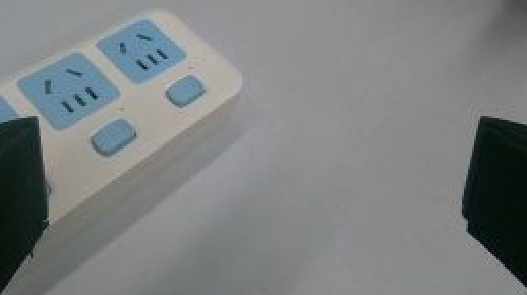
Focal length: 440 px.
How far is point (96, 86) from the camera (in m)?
0.206
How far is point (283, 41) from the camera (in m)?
0.290
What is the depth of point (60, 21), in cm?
26.7
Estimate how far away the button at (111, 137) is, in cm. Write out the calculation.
Physical size ≈ 1.7 cm
Edge pixels: (97, 147), (131, 126)
Size in the image = √((131 - 97)² + (147 - 126)²) = 40 px
Depth = focal length × physical size / size in the image = 440 × 1.7 / 40 = 18.7 cm
